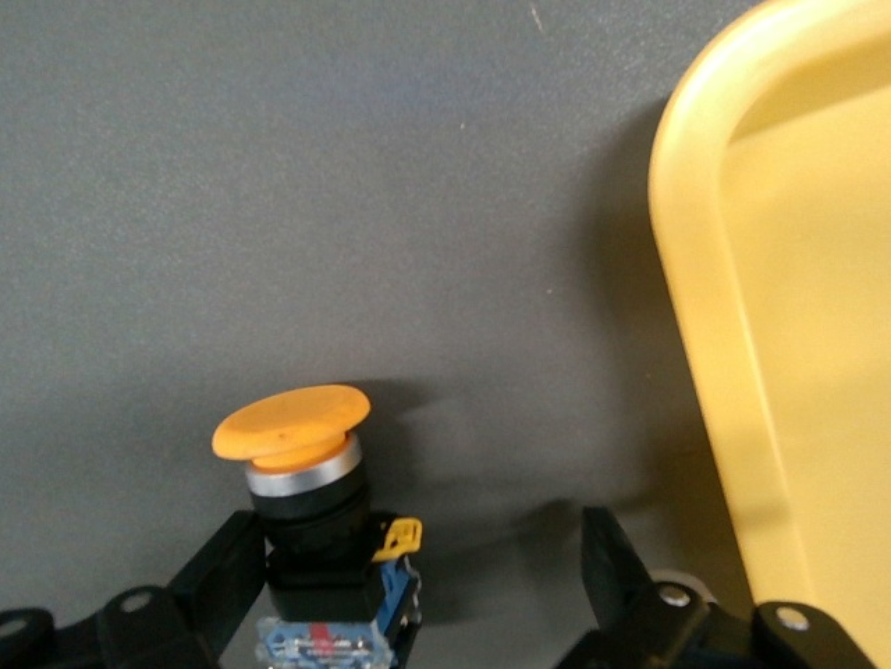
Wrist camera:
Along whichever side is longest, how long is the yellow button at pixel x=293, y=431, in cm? 3.8cm
